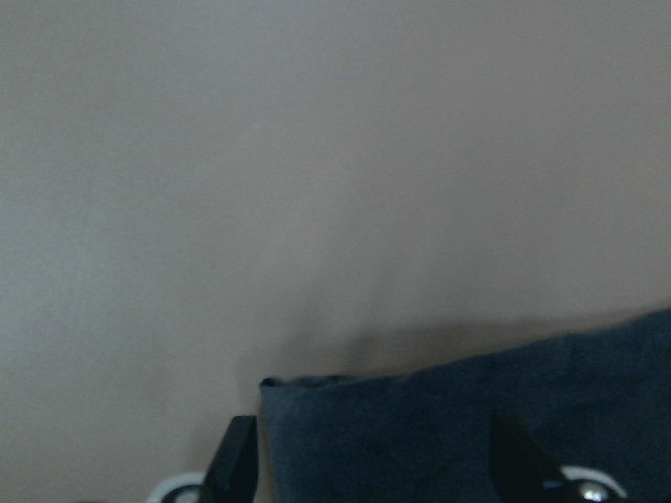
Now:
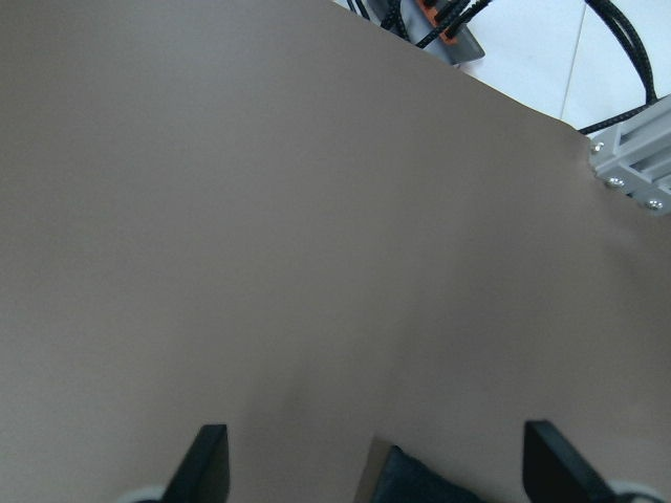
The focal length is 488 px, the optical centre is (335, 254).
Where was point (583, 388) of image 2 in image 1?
out of view
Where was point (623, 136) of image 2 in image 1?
out of view
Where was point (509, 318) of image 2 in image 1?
out of view
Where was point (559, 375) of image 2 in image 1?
out of view
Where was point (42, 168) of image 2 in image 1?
out of view
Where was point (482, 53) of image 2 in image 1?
out of view
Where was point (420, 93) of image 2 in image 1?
out of view
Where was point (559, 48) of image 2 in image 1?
out of view
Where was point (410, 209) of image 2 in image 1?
out of view
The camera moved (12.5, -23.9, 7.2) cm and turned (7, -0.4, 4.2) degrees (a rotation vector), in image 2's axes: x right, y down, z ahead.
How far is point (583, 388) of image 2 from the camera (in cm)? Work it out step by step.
Match in image 1: out of view, so can't triangulate
Depth by eye ≈ 28.3 cm
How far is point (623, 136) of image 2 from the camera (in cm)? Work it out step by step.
Match in image 1: out of view, so can't triangulate
Depth by eye ≈ 31.0 cm
